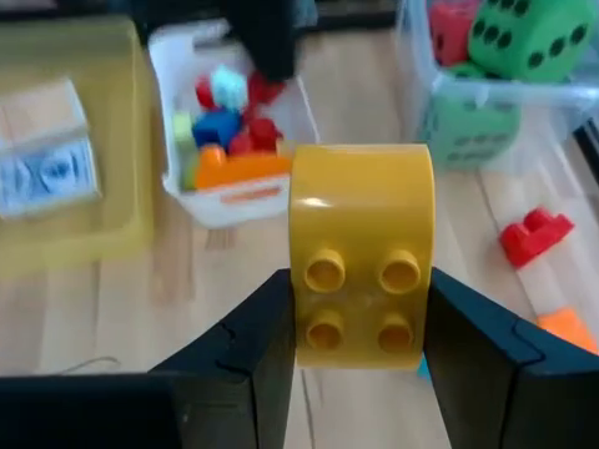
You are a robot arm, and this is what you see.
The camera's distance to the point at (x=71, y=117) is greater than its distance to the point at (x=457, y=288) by 35.7 centimeters.
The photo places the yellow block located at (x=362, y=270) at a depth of 9.1 centimeters.
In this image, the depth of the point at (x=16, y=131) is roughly 43.6 centimeters.
